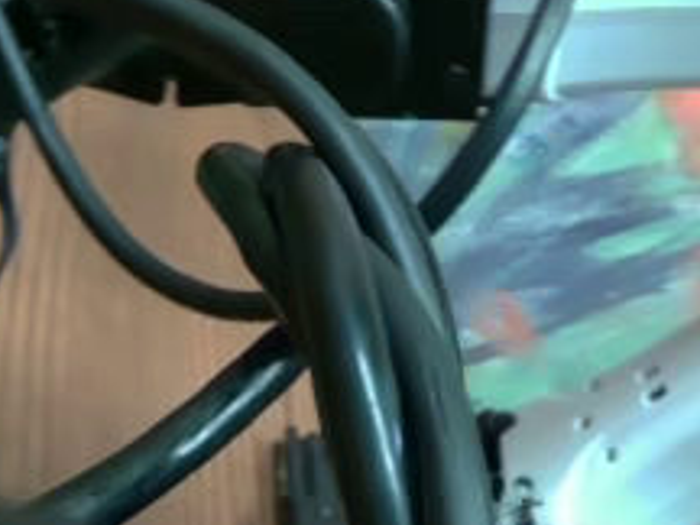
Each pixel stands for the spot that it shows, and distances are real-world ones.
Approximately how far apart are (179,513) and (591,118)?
1.969ft

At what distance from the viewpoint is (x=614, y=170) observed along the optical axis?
1016 mm

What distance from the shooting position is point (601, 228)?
1066 mm

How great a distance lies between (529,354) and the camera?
1.191 metres

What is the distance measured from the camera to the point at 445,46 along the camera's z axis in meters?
0.242

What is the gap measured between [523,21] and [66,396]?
1.208ft

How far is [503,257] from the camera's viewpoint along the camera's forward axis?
42.68 inches

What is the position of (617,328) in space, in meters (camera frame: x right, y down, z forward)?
(0.306, 0.076, 1.173)

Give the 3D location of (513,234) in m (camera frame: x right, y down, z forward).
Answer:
(0.169, -0.028, 1.063)

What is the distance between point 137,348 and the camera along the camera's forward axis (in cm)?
58.5

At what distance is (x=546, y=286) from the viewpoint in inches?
44.04

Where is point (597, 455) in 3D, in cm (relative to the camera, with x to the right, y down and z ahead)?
(8.6, 6.6, 35.6)

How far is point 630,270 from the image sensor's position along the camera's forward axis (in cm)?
111.3

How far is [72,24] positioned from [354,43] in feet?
0.205

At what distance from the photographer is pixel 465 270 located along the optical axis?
1.094 m

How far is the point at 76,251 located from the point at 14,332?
77 mm

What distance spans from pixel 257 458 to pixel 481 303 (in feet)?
1.938
